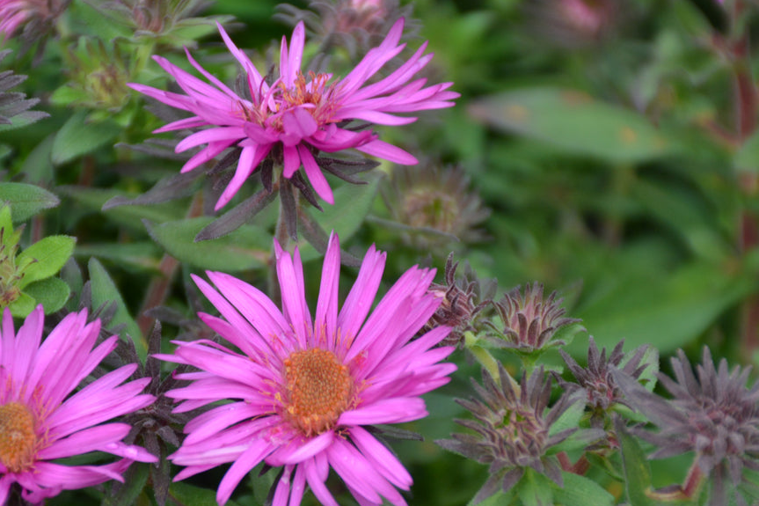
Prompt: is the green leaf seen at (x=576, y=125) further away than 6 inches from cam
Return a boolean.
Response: True

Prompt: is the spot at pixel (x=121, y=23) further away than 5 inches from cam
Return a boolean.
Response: True

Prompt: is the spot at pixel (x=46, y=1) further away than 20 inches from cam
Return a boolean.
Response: False

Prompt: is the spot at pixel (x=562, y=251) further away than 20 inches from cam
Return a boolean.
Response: False

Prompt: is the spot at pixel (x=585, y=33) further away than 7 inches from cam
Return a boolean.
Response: True

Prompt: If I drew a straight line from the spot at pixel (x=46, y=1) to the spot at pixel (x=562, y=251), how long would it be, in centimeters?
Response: 12.0 centimeters.

